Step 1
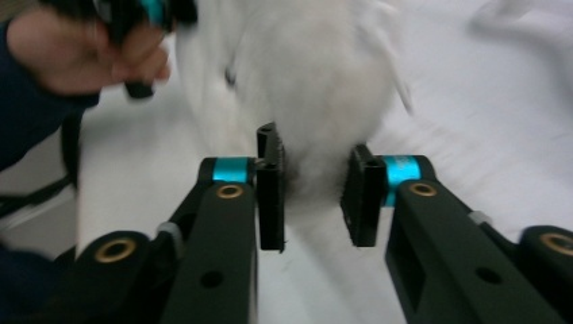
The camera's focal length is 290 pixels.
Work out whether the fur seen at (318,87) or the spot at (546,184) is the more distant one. The spot at (546,184).
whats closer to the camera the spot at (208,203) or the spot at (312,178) The spot at (208,203).
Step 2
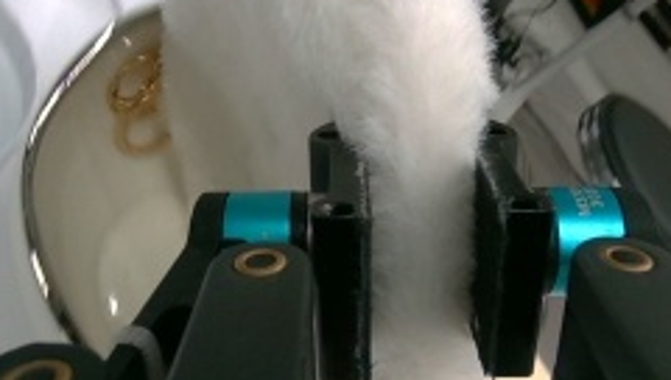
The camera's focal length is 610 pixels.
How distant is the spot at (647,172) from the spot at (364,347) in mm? 877 millimetres.
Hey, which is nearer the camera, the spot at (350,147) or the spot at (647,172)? The spot at (350,147).
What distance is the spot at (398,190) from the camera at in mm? 98 millimetres.
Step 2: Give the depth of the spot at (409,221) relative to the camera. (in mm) 99 millimetres.
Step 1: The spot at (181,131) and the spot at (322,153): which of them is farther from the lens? The spot at (181,131).
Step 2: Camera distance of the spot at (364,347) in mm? 90 millimetres.
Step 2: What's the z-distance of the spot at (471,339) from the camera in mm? 104 millimetres.
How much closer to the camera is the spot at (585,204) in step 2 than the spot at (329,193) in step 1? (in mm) 20 millimetres.
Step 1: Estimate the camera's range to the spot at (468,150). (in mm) 188 millimetres.
